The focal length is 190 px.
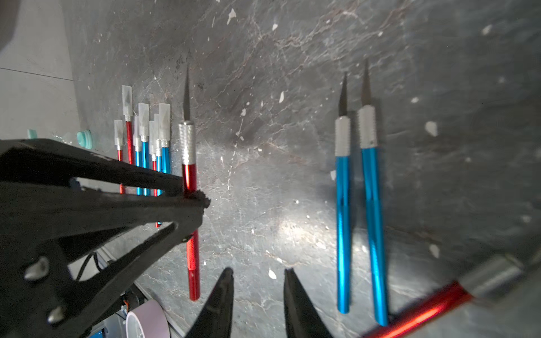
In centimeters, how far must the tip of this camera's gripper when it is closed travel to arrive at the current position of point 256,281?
9.4

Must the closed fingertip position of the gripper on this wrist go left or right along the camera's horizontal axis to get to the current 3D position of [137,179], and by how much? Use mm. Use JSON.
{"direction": "left", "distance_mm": 71}

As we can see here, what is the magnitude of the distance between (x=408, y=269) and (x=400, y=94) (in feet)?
0.289

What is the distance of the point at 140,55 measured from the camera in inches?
10.06

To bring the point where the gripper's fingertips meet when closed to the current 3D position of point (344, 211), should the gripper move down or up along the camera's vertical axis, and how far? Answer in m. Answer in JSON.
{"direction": "up", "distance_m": 0.027}

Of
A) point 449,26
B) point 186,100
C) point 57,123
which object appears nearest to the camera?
point 449,26

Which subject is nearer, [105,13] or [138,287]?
[105,13]

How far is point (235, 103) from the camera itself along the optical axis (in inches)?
6.47

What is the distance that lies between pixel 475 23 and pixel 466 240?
0.088 meters

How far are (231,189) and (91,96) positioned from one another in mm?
447

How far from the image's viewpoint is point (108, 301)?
7.8 centimetres

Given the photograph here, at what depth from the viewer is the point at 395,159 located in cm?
10.1

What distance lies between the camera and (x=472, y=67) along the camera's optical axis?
0.081 m

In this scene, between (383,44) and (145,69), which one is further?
(145,69)

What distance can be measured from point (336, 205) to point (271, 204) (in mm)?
52

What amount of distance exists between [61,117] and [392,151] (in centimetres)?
78.3

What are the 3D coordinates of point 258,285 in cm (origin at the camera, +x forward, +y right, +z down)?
(17.5, -0.2, 10.0)

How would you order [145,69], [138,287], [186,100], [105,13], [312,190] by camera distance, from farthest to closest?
[138,287], [105,13], [145,69], [186,100], [312,190]

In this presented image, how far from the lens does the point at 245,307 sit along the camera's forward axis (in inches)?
7.45

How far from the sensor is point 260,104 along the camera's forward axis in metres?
0.149

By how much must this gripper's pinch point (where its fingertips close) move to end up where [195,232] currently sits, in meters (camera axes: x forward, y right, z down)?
(0.017, -0.039, -0.016)

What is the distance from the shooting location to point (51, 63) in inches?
20.38

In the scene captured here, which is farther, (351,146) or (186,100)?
(186,100)

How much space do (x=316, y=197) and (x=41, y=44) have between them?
79.2 cm

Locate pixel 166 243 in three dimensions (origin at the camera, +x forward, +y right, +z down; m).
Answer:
(0.097, -0.048, 0.036)

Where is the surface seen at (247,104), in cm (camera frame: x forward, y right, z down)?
(15.6, -1.0, -5.0)

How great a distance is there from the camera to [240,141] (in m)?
0.166
